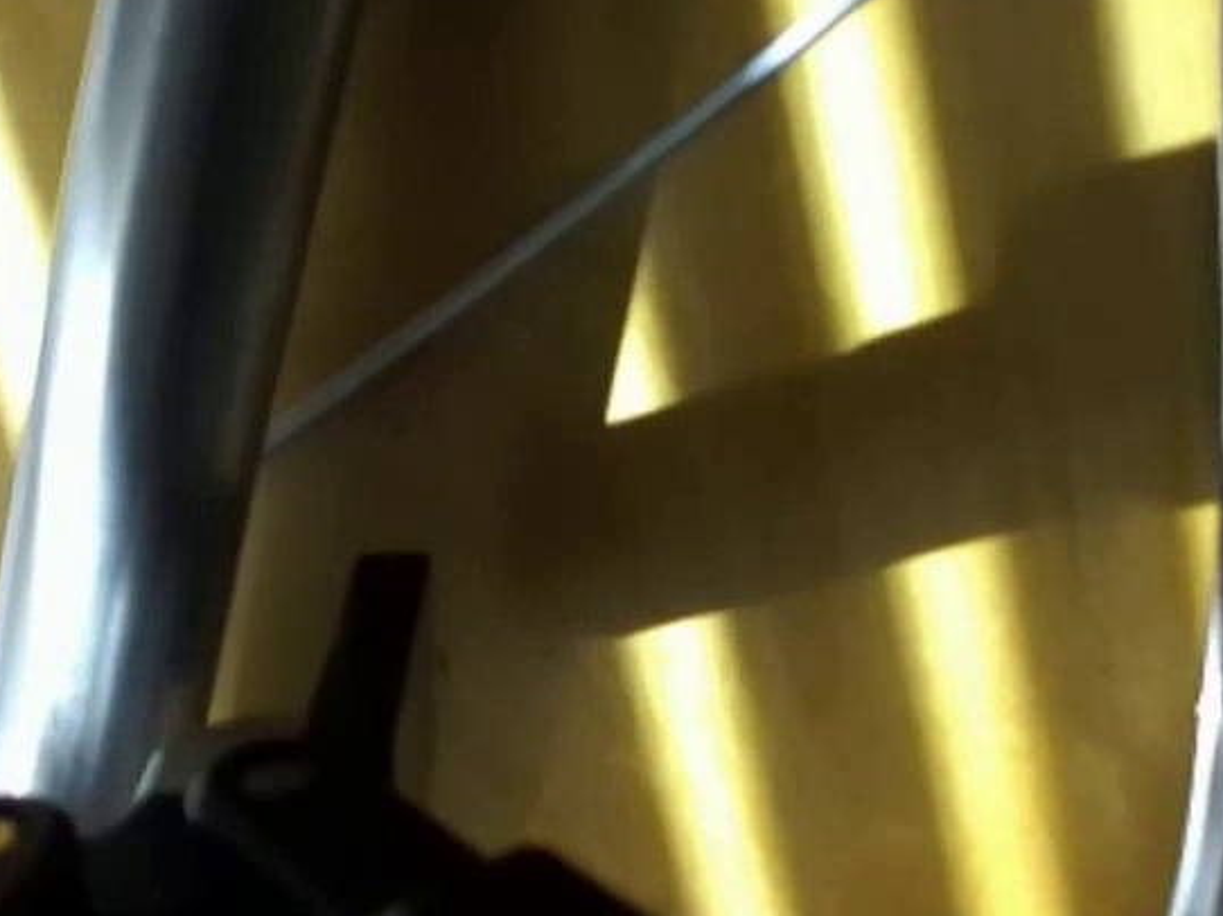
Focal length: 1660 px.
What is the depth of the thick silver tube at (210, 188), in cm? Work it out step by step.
Real size ≈ 2.0 cm
Endpoints: (67, 157), (312, 210)
Apparent size = √((312 − 67)² + (210 − 157)²) = 251 px
Depth = focal length × real size / apparent size = 1660 × 2.0 / 251 = 13.2 cm
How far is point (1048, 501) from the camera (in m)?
0.16
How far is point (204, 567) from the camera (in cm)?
14.5
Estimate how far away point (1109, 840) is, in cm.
17.2
